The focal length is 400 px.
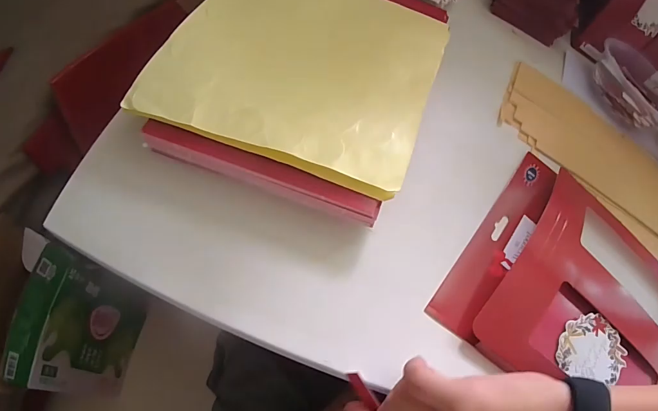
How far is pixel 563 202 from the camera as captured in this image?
11.43 inches

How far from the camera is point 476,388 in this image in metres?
0.165

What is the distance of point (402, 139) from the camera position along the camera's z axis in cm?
26.4

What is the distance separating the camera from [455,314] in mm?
256

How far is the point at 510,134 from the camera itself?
13.58 inches

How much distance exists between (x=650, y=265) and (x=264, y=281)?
36.0 centimetres

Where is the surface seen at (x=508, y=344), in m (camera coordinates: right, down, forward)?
(0.121, 0.094, 0.236)

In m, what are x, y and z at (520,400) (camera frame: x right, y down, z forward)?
(0.092, 0.094, 0.159)

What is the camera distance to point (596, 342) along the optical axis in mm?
236

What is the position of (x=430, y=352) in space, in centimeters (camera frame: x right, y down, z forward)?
(6.6, 9.7, 24.2)

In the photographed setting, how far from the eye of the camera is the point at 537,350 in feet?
0.767

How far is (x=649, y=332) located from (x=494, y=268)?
0.540ft

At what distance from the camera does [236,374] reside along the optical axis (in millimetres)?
342

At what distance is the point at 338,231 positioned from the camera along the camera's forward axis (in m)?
0.267
